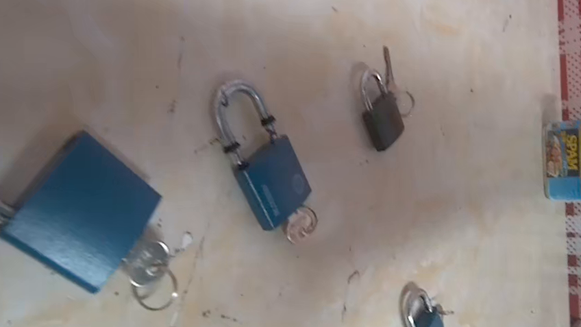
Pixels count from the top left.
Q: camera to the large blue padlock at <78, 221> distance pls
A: about 16.8 cm
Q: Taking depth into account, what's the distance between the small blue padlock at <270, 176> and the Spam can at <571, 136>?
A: about 47.9 cm
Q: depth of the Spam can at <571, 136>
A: about 58.3 cm
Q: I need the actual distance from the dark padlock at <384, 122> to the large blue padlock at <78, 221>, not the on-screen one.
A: about 20.6 cm
